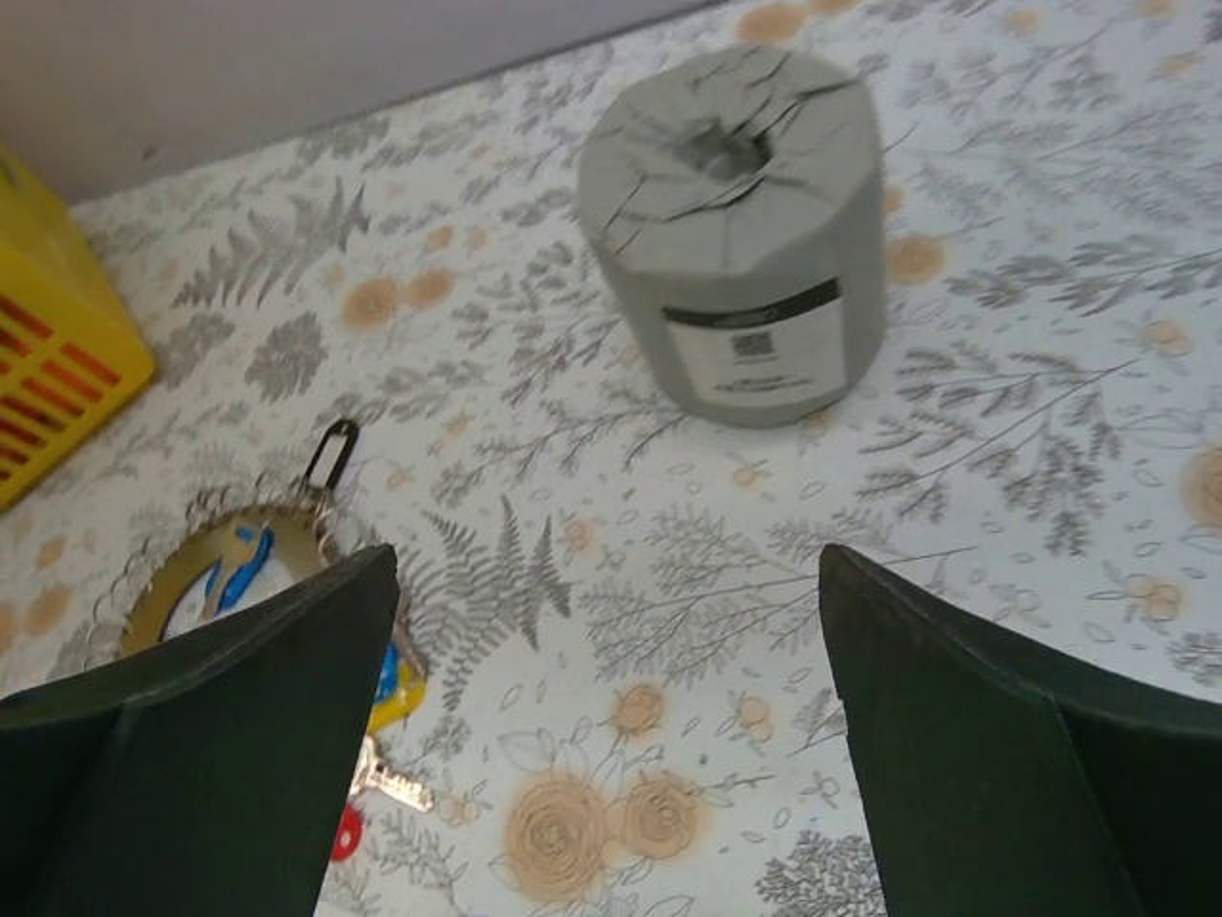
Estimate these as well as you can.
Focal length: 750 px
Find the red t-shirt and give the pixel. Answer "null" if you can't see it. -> null
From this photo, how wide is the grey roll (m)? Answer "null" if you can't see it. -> 0.102 m
